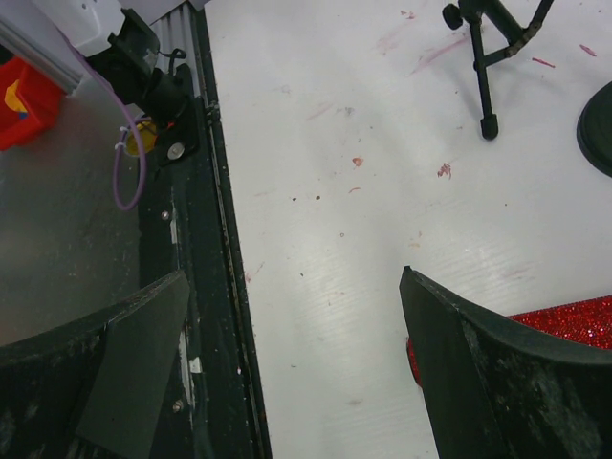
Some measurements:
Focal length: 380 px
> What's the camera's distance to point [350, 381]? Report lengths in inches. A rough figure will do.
13 inches
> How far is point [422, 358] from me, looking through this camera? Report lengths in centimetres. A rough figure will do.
12 centimetres
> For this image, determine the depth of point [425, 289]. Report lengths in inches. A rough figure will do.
5 inches
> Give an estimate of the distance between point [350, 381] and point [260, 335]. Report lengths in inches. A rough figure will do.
4 inches
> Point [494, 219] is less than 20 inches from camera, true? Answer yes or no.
yes
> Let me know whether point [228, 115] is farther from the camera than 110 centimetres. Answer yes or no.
no
